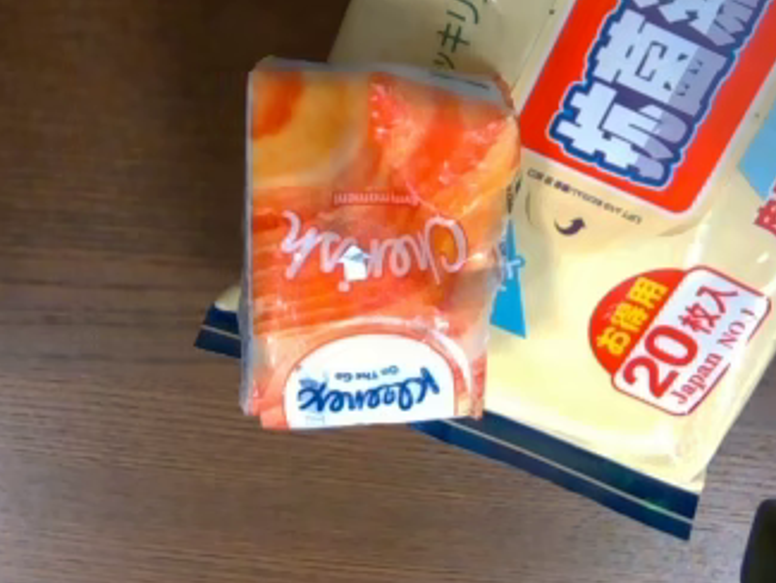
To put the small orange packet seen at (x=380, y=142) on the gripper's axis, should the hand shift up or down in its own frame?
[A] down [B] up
[B]
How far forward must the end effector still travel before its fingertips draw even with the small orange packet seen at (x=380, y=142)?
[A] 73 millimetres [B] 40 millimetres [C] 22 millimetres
[A]
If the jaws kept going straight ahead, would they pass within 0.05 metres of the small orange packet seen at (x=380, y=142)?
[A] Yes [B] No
[A]
